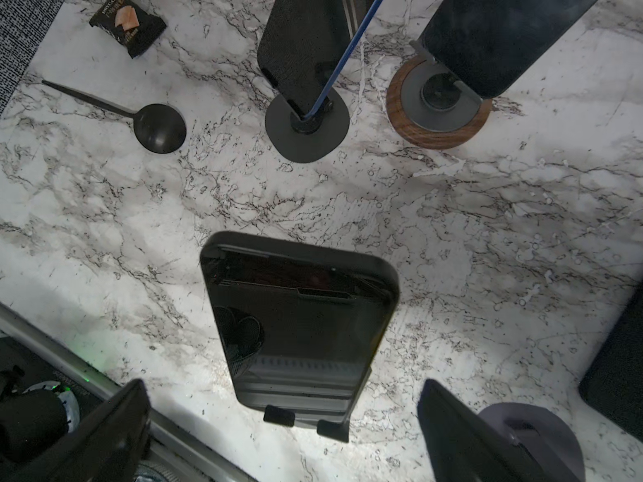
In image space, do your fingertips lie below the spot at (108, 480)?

No.

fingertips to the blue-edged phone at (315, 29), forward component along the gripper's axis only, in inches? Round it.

7 inches ahead.

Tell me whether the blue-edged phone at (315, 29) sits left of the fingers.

No

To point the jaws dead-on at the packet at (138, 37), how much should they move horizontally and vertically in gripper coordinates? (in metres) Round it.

The sideways and vertical offset from the gripper's axis to the packet at (138, 37) is 0.18 metres left and 0.14 metres up.

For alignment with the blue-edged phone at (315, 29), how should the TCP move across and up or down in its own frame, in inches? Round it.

The gripper should go 1 inch right and 5 inches up.

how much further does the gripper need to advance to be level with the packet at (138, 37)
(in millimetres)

It's 321 millimetres.

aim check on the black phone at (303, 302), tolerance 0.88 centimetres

No

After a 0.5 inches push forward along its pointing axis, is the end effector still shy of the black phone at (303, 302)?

Yes

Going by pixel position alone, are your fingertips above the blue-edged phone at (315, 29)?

No.

